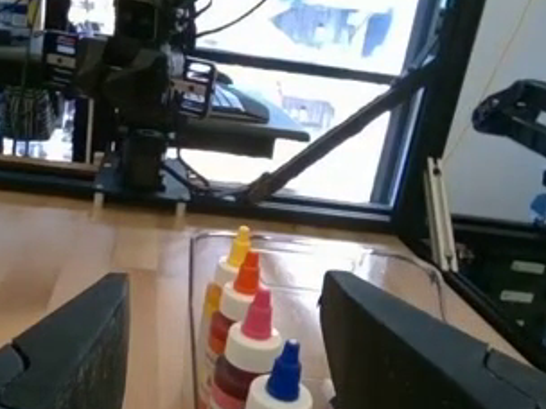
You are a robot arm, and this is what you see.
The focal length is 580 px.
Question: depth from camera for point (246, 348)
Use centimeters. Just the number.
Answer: 29.3

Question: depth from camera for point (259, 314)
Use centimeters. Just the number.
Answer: 30.0

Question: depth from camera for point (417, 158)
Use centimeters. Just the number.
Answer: 81.8

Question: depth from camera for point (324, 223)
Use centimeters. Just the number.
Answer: 82.7

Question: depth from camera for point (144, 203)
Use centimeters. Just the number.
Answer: 75.4

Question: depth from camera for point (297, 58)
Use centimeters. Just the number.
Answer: 372.8

